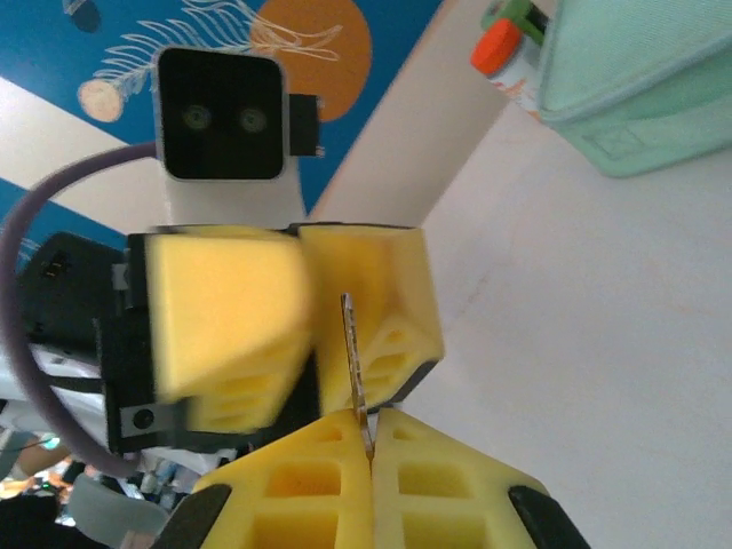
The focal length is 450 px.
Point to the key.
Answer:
[356,358]

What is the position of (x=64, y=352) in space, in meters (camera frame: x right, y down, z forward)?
(-0.134, 0.035, 0.199)

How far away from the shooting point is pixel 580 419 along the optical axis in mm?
304

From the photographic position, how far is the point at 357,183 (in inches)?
26.33

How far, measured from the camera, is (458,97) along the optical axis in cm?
63.7

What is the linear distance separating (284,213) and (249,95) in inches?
1.69

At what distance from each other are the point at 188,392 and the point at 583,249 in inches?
14.10

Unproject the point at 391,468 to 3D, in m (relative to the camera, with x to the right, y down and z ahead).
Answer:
(0.004, 0.030, 0.069)

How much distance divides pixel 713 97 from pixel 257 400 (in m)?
0.32

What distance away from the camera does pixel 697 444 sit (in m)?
0.24

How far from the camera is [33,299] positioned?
187 mm

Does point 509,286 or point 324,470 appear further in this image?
point 509,286

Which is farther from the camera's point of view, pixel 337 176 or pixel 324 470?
pixel 337 176

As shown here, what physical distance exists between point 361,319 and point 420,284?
0.01 meters

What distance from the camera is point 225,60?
15.0 centimetres

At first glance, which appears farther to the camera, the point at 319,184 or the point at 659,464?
the point at 319,184

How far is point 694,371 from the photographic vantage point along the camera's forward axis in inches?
10.11

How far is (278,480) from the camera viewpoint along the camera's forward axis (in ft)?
0.23
